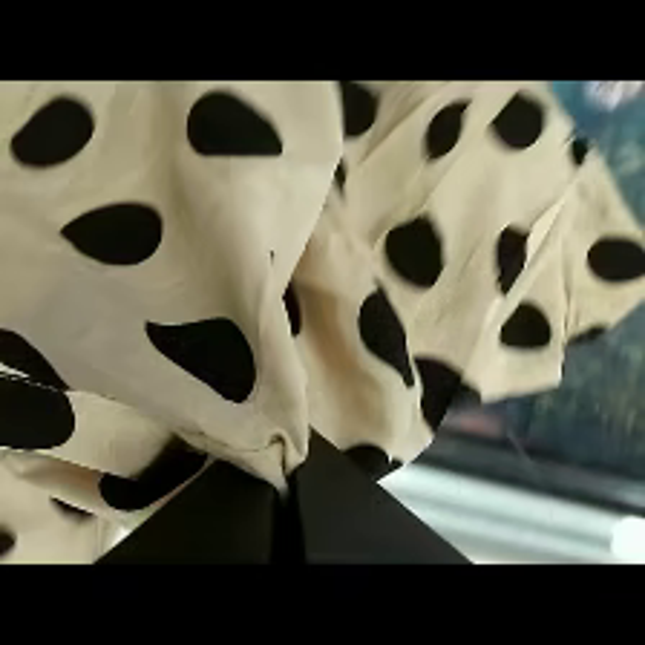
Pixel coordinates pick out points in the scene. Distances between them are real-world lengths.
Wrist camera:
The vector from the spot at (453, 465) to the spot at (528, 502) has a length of 52 mm.
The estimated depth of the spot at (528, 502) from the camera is 386 mm.
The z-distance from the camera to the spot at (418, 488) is 382 mm.
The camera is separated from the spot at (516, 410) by 366 mm.
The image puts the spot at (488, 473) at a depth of 380 mm.
